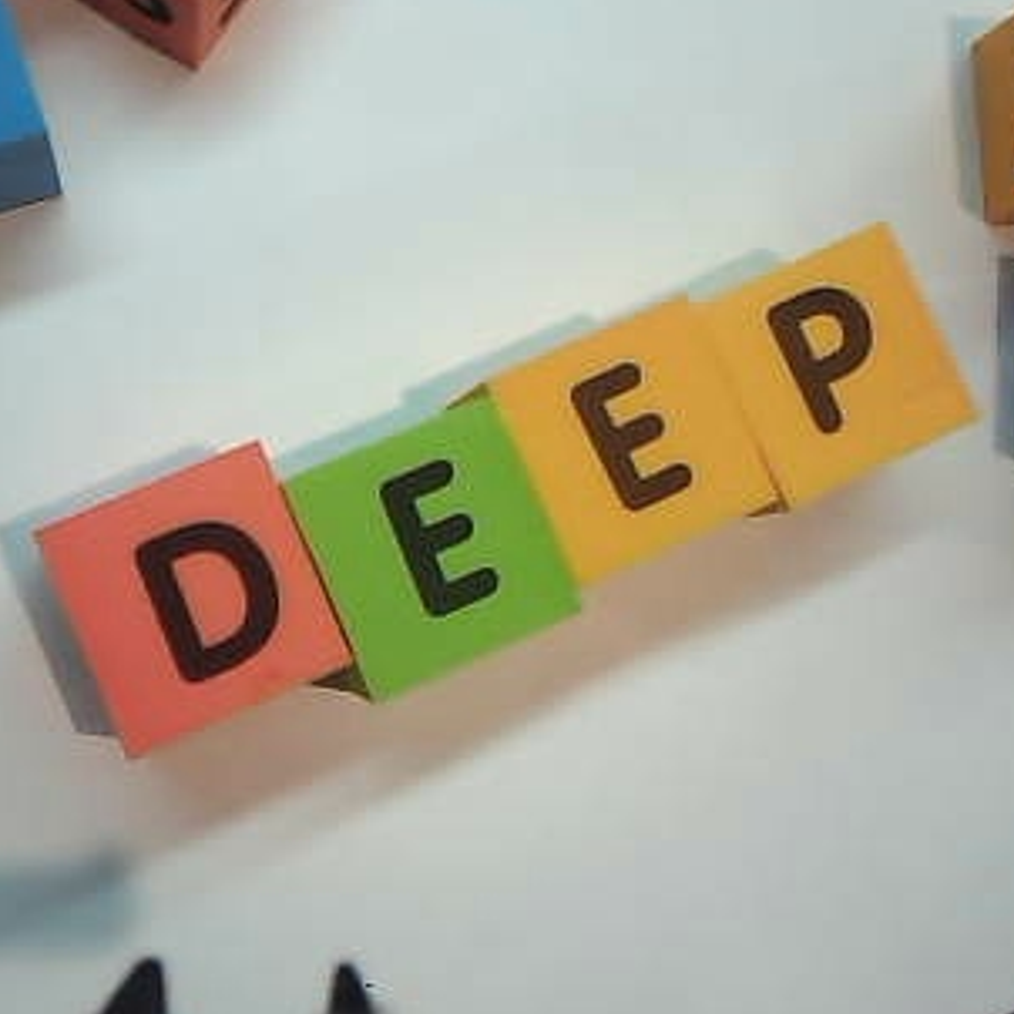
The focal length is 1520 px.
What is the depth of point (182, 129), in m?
0.374
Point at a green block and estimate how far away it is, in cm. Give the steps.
Pixel: (428, 535)
Endpoints: (387, 439), (478, 656)
Apparent size = sqrt((478 - 387)^2 + (656 - 439)^2) = 235 px
Actual size: about 4.9 cm
Depth = focal length * actual size / apparent size = 1520 * 4.9 / 235 = 31.7 cm
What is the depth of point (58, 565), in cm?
30.9
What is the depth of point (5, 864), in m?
0.347
